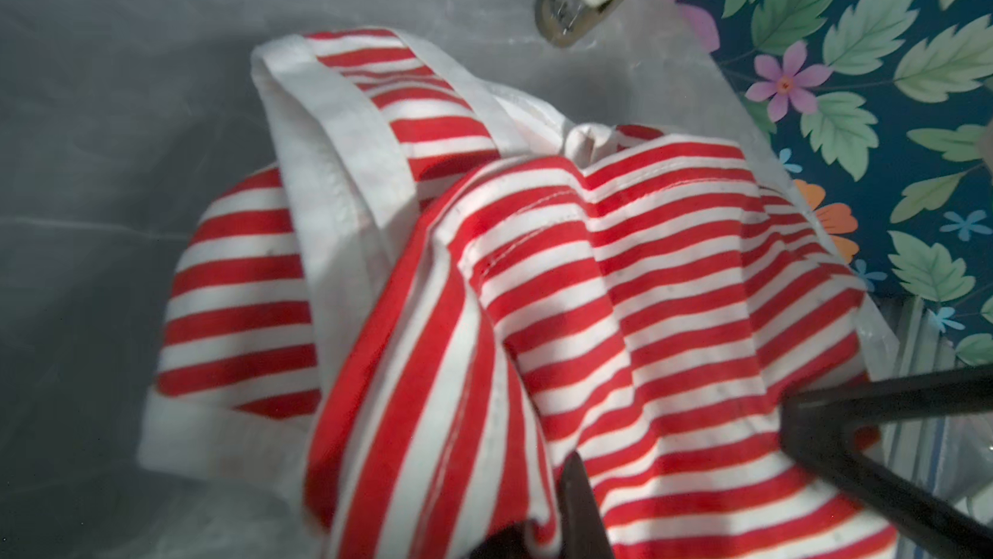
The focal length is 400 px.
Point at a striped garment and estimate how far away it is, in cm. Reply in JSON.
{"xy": [506, 305], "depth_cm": 9.0}
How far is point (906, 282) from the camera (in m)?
0.370
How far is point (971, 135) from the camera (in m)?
0.283
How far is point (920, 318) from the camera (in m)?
0.367
